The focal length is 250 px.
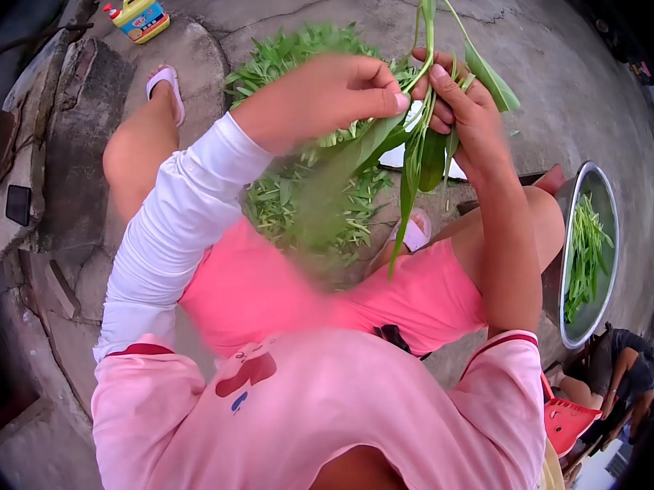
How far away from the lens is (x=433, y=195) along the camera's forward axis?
2.105 feet

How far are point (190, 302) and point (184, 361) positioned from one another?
0.115 meters

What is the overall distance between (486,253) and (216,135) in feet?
0.949

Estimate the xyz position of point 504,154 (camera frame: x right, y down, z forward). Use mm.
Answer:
(152, -77, 163)

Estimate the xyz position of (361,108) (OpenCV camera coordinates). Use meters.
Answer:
(0.023, -0.086, 0.140)

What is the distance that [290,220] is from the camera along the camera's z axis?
60.8 centimetres

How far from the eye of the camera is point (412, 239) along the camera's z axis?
585mm

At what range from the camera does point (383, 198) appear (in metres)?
0.630

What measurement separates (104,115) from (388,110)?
73.7cm

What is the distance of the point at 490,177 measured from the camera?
0.601ft

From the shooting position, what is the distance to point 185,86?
19.26 inches

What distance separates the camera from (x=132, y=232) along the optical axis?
0.524 feet

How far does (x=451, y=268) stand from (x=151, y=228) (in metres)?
0.355

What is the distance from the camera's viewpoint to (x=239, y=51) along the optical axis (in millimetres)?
533

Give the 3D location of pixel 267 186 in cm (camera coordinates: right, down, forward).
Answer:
(-14.7, -14.5, 59.8)

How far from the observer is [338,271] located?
0.640m
